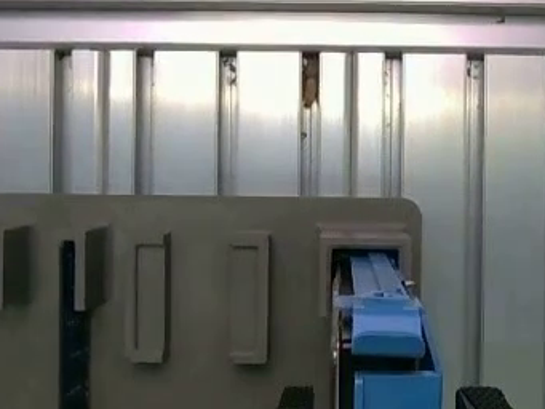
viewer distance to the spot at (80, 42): 31.5 cm.
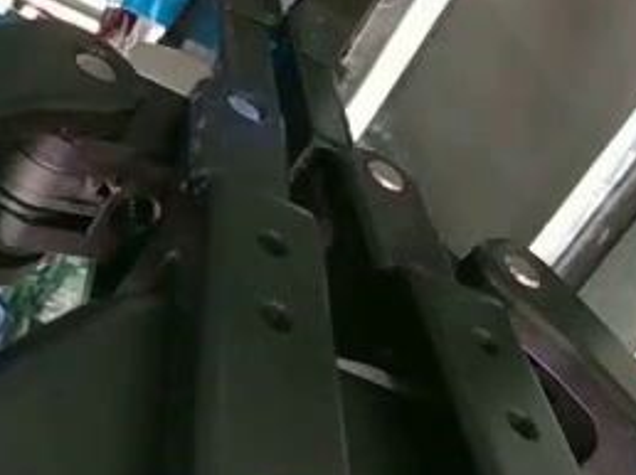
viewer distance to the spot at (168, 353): 8.1 cm.
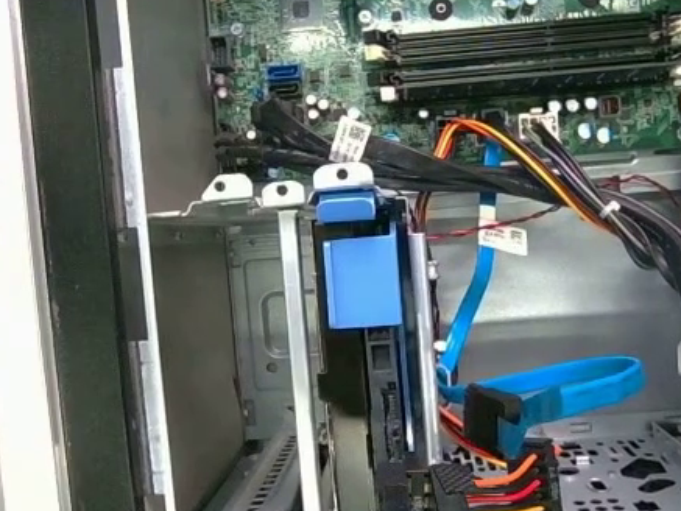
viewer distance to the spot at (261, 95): 31.8 cm.
